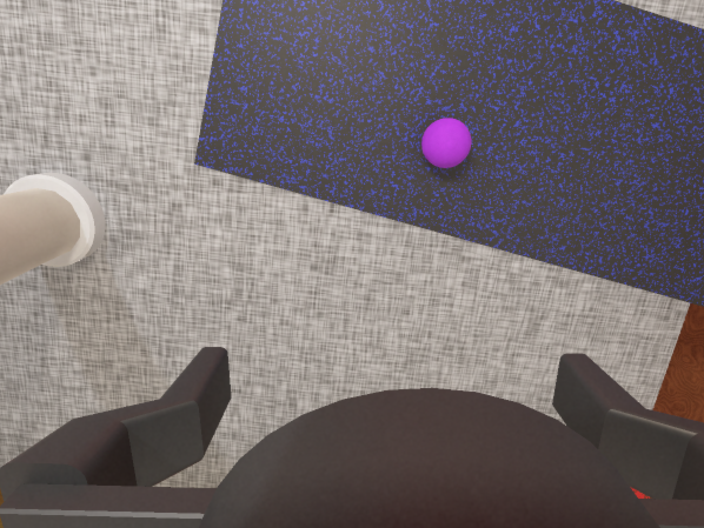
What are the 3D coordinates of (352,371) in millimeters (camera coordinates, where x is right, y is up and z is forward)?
(0, -117, 485)

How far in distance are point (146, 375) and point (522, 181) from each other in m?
0.44

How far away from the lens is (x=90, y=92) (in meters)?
0.40

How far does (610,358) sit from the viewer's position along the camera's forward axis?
47.7 cm

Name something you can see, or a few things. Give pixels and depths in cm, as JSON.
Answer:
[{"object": "ball", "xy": [446, 142], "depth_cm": 36.8}]

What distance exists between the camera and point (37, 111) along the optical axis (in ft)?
1.33

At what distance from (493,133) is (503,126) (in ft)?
0.03

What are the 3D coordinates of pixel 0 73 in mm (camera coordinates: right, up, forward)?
(-319, 173, 395)

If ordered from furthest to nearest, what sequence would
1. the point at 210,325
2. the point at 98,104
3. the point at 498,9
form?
the point at 210,325, the point at 98,104, the point at 498,9

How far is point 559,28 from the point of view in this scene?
14.91 inches

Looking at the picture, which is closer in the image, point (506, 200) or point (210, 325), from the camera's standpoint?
point (506, 200)

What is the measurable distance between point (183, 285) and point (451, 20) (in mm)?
358

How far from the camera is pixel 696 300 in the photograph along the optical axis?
0.45 metres

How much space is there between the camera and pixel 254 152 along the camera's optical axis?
0.41m

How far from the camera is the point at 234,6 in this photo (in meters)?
0.38

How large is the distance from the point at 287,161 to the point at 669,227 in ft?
1.23

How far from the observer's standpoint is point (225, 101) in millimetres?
399

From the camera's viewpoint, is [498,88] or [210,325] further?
[210,325]
